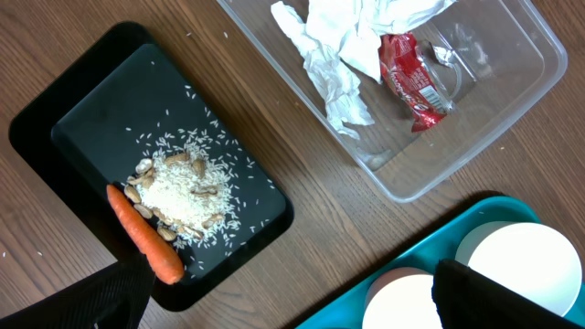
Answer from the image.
Question: Someone meant to say 'the left one' of the red wrapper and the carrot, as the camera sees them, but said 'the right one' by mistake. Which did they intend, the red wrapper or the carrot?
Answer: The carrot

Question: Which half of the photo should I crop off to remove the red wrapper, right or left?
Answer: Right

Question: Which has less clearance from the photo's bottom edge, the red wrapper or the carrot?
Answer: The carrot

Question: In which direction, left or right, would the carrot travel across the frame if it were taken away from the middle?
Answer: Left

Question: A hand reaching in from which edge of the photo is less likely to knock the black tray seen at (114, 92), right or left?
Answer: Right

